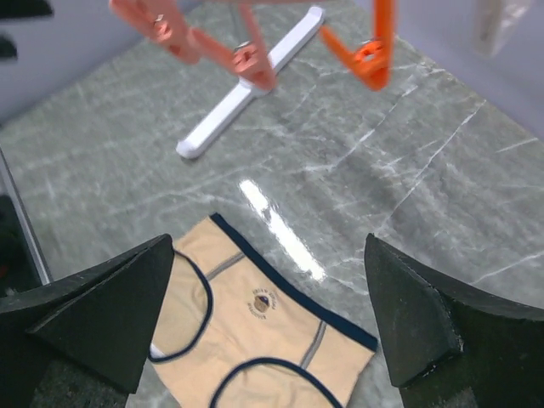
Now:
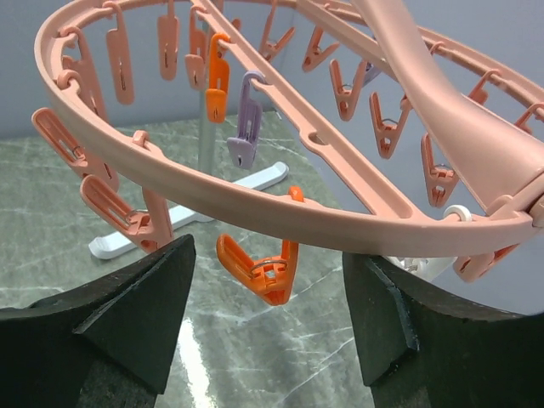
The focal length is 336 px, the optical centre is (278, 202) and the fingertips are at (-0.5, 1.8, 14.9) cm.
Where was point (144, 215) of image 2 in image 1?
[245, 51]
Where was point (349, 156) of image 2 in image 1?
out of view
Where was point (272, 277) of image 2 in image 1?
[371, 59]
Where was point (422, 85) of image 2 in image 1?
out of view
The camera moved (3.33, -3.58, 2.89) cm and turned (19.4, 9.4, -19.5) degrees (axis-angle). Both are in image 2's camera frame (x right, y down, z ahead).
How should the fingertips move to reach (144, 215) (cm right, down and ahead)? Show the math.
In image 1: (245, 51)
Lens distortion: small
Corrected for the turn = (245, 51) rotated by (-19.4, -9.4, 19.5) degrees = (225, 159)
Shift in x = 225 − 144 = 81 px
Pixels from centre = 225 − 278 = -53 px
Depth = (focal length × move right − pixels from centre × move ahead) ÷ shift = (336 × 3.33 − (-53) × 2.89) ÷ 81 = (1118.88 − (-153.17)) ÷ 81 = 1272.05 ÷ 81 = 15.7 cm
Right of the camera = (x − centre x) × depth ÷ focal length = (144 − 278) × 15.7 ÷ 336 = -6.3 cm
Down from the camera = (y − centre y) × depth ÷ focal length = (215 − 202) × 15.7 ÷ 336 = 0.6 cm
From the fingertips = (right, down, depth) − fingertips = (-6.3, 0.6, 15.7) − (-0.5, 1.8, 14.9) = (-5.8, -1.2, 0.8) cm
Between the fingers? no
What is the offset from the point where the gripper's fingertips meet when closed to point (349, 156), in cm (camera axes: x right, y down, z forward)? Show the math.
In image 1: out of view, so can't triangulate
Estimated depth ≈ 13.6 cm
Right of the camera = (x − centre x) × depth ÷ focal length = (349 − 278) × 13.6 ÷ 336 = 2.9 cm
Down from the camera = (y − centre y) × depth ÷ focal length = (156 − 202) × 13.6 ÷ 336 = -1.9 cm
From the fingertips = (right, down, depth) − fingertips = (2.9, -1.9, 13.6) − (-0.5, 1.8, 14.9) = (3.4, -3.7, -1.3) cm
Between the fingers? no
